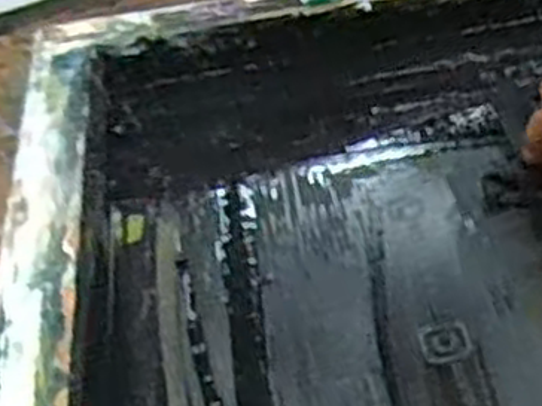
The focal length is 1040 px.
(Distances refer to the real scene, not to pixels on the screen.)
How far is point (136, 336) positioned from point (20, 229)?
0.07m

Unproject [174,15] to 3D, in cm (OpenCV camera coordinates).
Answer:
(-5.3, -10.5, 59.2)

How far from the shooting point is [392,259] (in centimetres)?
46.8

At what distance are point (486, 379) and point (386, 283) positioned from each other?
71 mm

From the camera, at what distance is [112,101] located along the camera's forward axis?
56.6 cm

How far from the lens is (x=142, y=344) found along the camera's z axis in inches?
17.95

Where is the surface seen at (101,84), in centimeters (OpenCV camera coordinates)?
(-8.9, -6.3, 56.7)

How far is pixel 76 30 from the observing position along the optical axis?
594 mm

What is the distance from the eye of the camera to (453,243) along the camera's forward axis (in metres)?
0.47

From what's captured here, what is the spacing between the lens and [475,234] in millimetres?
471

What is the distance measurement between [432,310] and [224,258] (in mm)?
102

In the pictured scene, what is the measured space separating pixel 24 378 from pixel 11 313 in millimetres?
37

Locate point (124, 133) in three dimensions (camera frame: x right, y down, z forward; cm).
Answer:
(-7.7, -3.7, 56.6)

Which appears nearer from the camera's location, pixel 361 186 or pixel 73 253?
pixel 73 253

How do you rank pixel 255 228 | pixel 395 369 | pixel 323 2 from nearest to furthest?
pixel 395 369, pixel 255 228, pixel 323 2

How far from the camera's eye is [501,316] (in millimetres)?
431

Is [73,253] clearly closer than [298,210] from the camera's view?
Yes

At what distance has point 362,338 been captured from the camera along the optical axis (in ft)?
1.42

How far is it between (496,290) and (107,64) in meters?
0.25

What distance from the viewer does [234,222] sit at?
19.74 inches

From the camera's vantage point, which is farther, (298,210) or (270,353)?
(298,210)

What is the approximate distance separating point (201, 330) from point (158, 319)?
2.3 centimetres

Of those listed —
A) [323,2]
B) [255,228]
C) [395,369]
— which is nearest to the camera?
[395,369]
